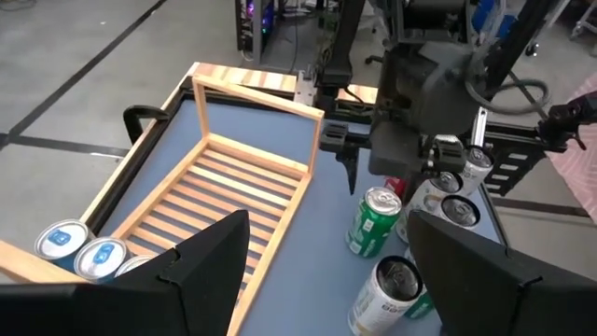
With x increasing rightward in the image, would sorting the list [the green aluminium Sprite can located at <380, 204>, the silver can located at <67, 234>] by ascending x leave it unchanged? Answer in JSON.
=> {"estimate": "no"}
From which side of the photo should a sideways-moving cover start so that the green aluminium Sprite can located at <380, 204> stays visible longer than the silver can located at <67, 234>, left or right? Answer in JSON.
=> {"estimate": "left"}
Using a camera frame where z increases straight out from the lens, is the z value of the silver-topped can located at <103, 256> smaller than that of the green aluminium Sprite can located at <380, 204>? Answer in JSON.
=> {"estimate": "yes"}
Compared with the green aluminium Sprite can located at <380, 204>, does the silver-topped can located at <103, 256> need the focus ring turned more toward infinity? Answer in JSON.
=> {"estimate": "no"}
